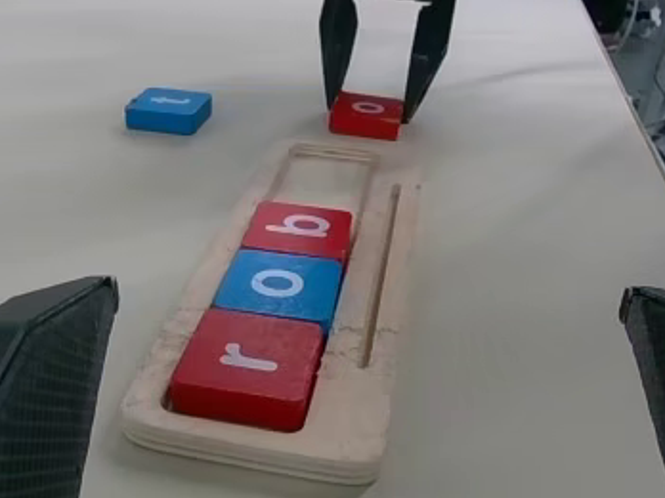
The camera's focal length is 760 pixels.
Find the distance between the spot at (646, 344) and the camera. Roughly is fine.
10cm
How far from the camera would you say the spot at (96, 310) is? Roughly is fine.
9cm
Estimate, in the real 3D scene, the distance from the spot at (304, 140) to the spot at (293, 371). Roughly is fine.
17cm
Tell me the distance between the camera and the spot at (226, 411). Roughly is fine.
16cm
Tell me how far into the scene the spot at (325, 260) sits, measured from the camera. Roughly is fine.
21cm
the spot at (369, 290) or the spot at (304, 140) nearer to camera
the spot at (369, 290)
